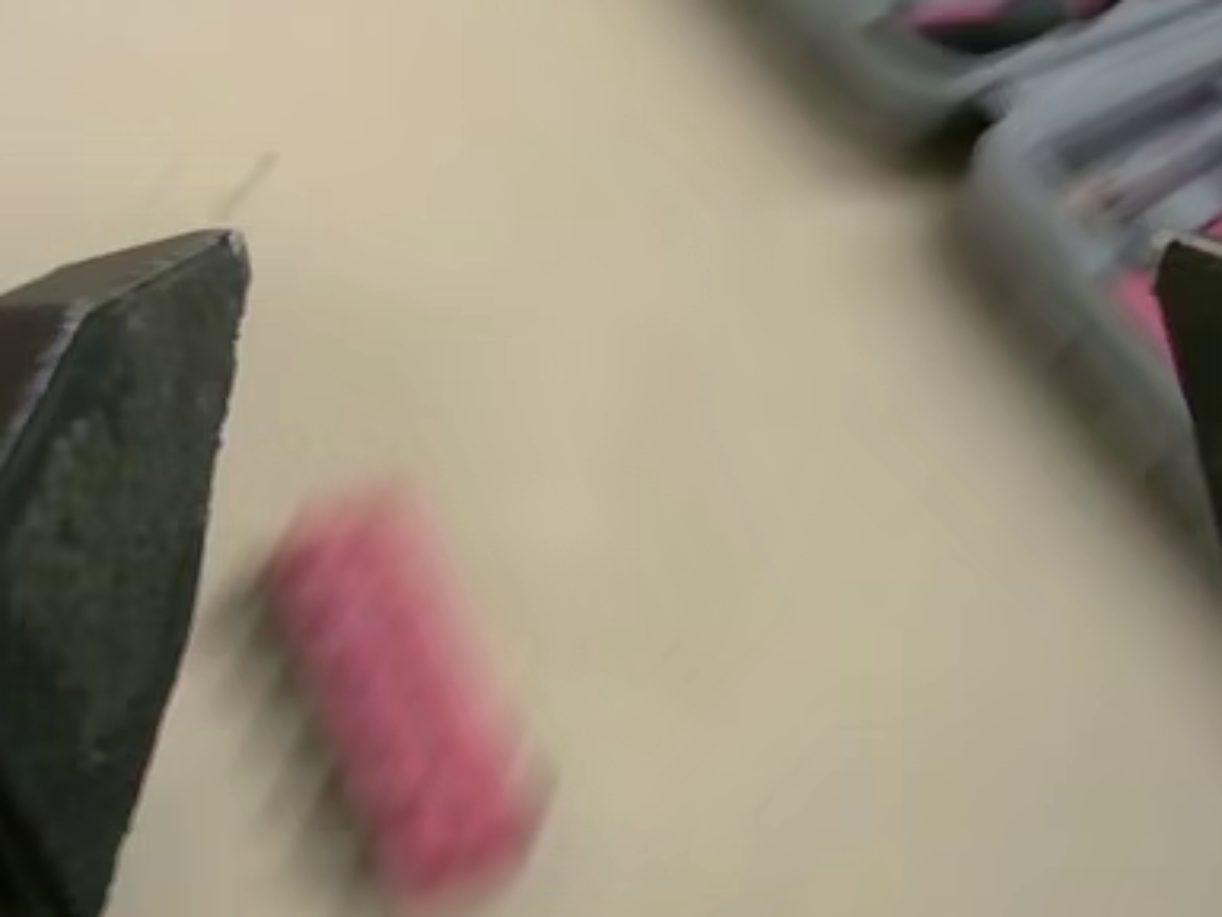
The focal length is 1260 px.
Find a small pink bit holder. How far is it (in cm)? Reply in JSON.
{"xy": [399, 708], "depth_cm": 16.9}
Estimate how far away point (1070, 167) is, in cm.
25.2
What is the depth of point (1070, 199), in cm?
24.8
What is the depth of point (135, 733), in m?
0.073
